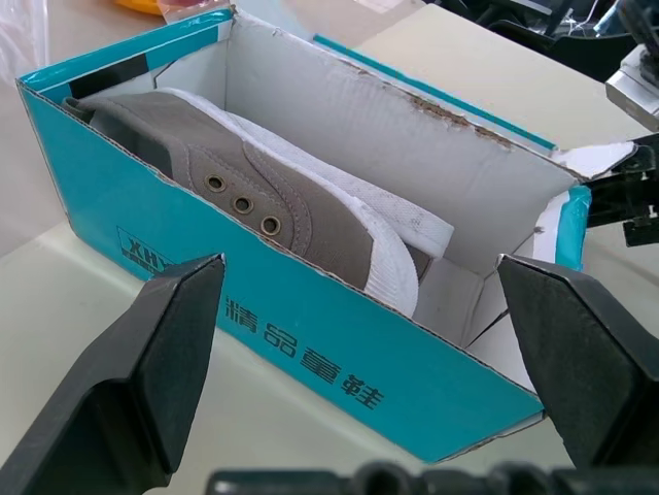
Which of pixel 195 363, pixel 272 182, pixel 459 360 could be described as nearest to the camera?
pixel 195 363

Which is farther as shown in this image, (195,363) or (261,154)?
(261,154)

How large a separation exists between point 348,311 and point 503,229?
0.485 feet

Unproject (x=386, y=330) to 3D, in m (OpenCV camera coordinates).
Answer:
(0.019, 0.027, 0.138)

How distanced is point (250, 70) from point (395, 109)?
0.099 meters

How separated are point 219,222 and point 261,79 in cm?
15.5

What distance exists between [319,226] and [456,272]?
13.4cm

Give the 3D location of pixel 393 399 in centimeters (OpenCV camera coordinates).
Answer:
(2.7, 6.2, 16.8)

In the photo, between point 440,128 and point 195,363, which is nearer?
point 195,363

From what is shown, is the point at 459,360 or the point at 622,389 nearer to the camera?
the point at 622,389

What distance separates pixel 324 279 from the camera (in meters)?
0.136

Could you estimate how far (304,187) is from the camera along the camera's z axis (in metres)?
0.180

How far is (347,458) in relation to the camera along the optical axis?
0.189 meters

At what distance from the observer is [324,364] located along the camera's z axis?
178mm

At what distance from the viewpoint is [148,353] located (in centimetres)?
6.2

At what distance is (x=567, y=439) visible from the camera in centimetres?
7.6

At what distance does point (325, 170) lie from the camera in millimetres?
227

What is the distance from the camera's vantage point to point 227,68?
0.266 m

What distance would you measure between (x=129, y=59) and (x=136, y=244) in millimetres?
88

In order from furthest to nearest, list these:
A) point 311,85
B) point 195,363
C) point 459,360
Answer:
point 311,85 → point 459,360 → point 195,363

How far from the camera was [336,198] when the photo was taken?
0.178m

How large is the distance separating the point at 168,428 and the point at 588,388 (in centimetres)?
7.2

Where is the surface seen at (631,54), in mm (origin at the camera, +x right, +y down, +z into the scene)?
(164, -106, 216)
